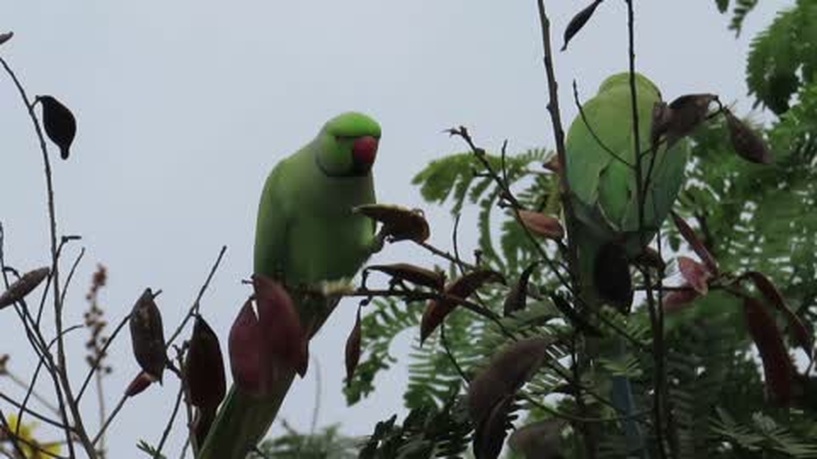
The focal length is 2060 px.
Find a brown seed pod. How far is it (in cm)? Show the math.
Location: (770, 351)
Endpoints: (751, 298), (787, 403)
Apparent size = sqrt((787 - 751)**2 + (403 - 298)**2) = 111 px
Physical size ~ 6.2 cm
Depth = focal length * physical size / apparent size = 2060 * 6.2 / 111 = 115.1 cm
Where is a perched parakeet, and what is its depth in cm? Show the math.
Location: (617, 174)
Endpoints: (603, 300), (628, 73)
Apparent size = sqrt((628 - 603)**2 + (300 - 73)**2) = 228 px
Physical size ~ 14.9 cm
Depth = focal length * physical size / apparent size = 2060 * 14.9 / 228 = 134.6 cm
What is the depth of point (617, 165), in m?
1.35
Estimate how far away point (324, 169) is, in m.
1.53
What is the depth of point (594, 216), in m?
1.34
